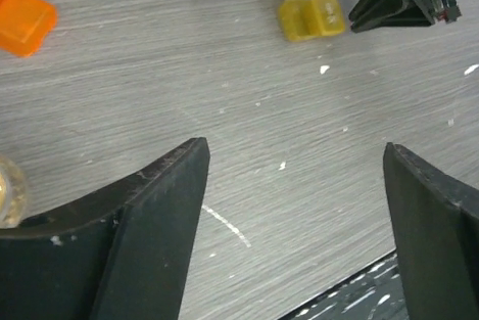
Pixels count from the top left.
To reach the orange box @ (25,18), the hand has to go left.
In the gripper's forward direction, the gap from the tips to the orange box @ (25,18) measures 12.1 cm.
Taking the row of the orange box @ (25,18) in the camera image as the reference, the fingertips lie below it.
